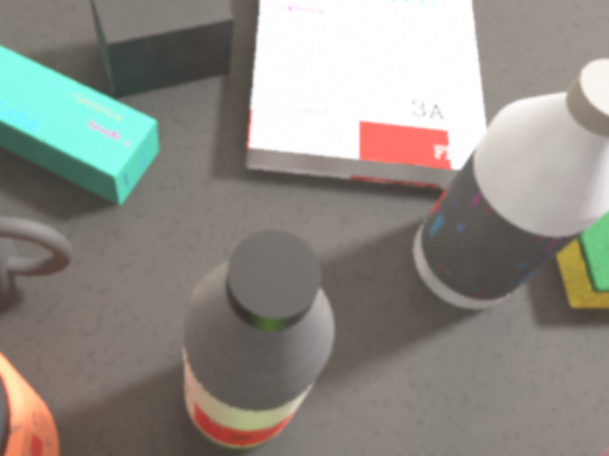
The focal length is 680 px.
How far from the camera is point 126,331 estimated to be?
381 mm

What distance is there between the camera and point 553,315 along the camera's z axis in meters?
0.424

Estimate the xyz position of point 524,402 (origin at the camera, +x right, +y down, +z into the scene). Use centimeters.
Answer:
(12.4, 9.8, 39.8)

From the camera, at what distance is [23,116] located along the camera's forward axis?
38.9 cm

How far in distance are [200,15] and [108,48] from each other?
60 millimetres

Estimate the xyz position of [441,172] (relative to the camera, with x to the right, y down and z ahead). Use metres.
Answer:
(0.087, -0.036, 0.438)

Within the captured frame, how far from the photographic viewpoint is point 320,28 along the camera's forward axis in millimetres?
463

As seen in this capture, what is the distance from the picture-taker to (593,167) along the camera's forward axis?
0.970 ft

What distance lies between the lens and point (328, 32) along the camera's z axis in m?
0.463

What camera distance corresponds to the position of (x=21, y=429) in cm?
27.1

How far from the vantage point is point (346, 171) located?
44.0cm

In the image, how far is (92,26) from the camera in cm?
46.8

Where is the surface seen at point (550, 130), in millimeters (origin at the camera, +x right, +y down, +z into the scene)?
(106, -42, 296)
